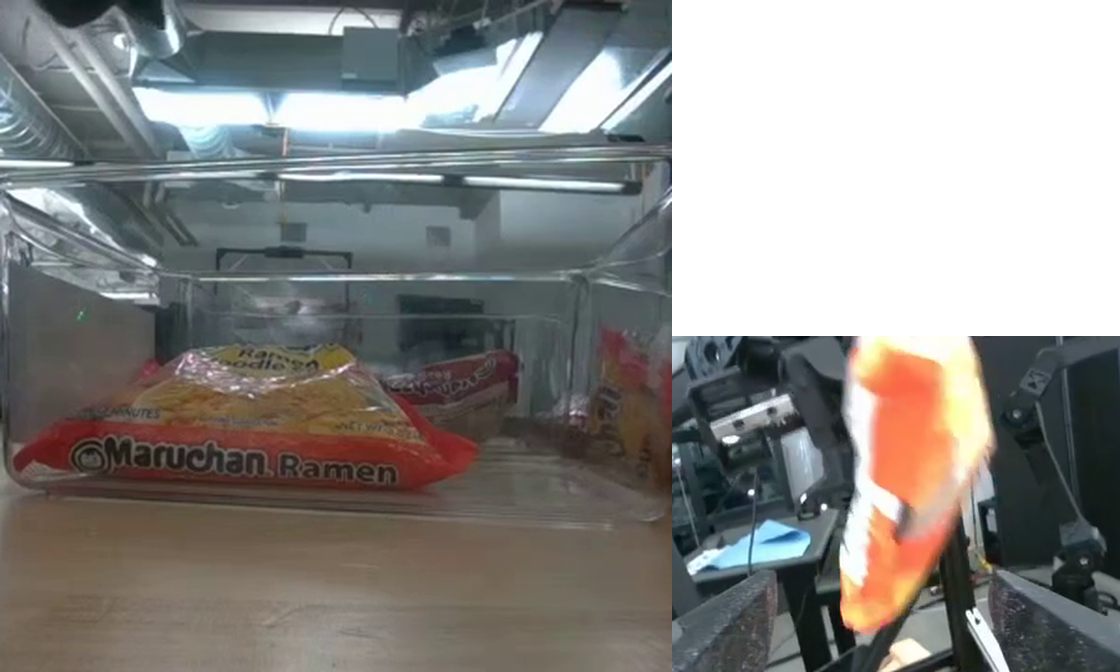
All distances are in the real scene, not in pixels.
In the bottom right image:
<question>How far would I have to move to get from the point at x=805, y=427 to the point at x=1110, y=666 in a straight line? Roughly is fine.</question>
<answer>approx. 211 millimetres</answer>
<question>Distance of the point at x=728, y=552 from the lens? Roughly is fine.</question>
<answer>approx. 1050 millimetres</answer>
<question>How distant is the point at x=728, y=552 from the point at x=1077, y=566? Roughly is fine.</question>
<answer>approx. 831 millimetres</answer>
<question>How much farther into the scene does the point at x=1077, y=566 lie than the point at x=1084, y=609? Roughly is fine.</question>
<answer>approx. 622 millimetres</answer>
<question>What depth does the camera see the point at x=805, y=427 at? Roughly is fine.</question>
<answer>approx. 245 millimetres</answer>
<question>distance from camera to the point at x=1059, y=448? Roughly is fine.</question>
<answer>approx. 2686 millimetres</answer>
